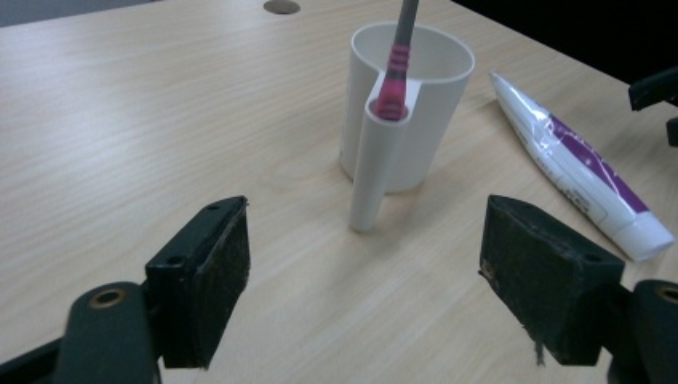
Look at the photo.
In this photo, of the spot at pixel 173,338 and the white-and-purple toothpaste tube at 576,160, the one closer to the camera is the spot at pixel 173,338.
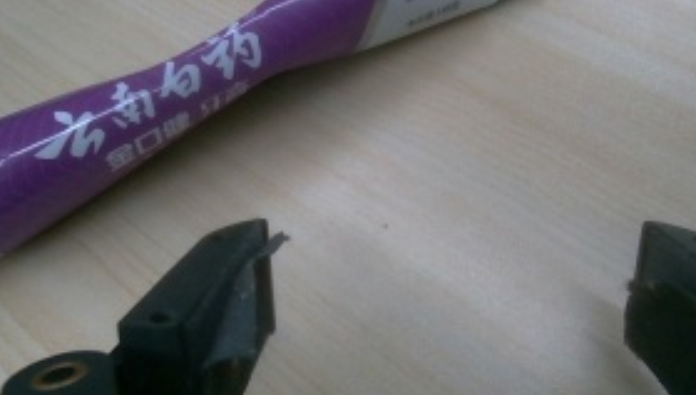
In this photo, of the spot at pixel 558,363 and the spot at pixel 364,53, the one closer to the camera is the spot at pixel 558,363.
